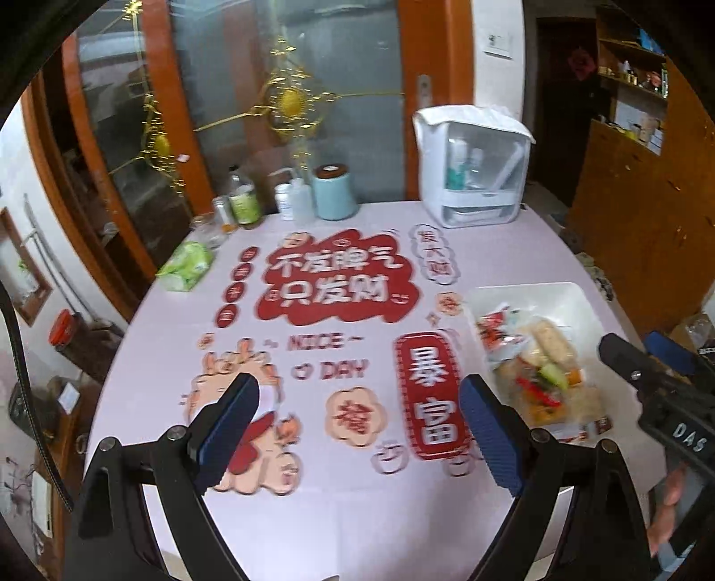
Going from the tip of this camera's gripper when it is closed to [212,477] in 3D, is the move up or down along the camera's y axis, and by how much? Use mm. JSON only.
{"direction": "down", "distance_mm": 21}

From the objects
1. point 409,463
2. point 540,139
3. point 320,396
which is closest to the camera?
point 409,463

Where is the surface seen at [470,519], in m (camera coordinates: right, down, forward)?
(0.146, 0.274, 0.245)

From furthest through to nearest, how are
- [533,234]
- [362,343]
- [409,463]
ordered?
[533,234] > [362,343] > [409,463]

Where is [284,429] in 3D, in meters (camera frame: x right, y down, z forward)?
(-0.102, 0.182, 0.358)

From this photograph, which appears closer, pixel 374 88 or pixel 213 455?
pixel 213 455

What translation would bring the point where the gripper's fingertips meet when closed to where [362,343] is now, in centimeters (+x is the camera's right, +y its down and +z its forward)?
(1.2, 3.1, 32.1)

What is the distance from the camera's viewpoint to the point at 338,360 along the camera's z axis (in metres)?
0.432

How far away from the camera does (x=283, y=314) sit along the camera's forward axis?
51.0 centimetres

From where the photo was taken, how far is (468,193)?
0.564 metres

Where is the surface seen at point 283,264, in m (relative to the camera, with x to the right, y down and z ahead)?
(-0.163, -0.088, 0.612)

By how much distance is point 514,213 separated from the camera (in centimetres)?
63.3

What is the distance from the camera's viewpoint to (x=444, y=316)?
473mm

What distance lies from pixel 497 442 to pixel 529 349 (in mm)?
369

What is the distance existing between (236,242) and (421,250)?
0.498m

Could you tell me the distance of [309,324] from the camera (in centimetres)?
48.8

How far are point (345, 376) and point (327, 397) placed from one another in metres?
0.044

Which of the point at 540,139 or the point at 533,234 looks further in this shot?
the point at 540,139

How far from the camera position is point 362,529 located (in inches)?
10.01

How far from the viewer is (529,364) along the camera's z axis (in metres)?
0.350

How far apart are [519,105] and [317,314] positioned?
2.613 ft

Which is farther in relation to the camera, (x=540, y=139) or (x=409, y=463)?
(x=540, y=139)

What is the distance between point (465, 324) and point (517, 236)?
1.175 ft

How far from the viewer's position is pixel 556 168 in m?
2.147

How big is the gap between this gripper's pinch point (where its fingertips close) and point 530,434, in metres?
0.085

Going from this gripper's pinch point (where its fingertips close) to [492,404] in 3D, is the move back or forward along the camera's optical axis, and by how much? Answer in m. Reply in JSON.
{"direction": "back", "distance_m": 0.043}

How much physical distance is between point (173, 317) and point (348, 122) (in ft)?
2.190
